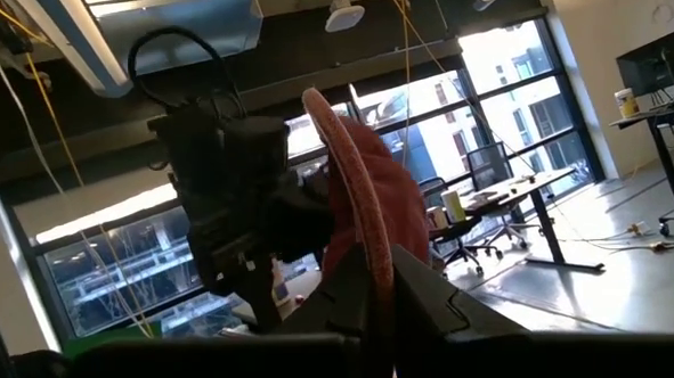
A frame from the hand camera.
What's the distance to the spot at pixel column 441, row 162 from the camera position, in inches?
165.0 inches.
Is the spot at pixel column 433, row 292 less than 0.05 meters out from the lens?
No.
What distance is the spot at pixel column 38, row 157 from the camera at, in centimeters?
308.6 centimeters.
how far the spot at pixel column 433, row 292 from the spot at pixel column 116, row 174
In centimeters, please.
383.2 centimeters.
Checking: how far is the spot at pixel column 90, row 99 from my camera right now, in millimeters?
3236 millimeters.
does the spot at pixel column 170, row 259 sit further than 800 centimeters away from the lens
No.
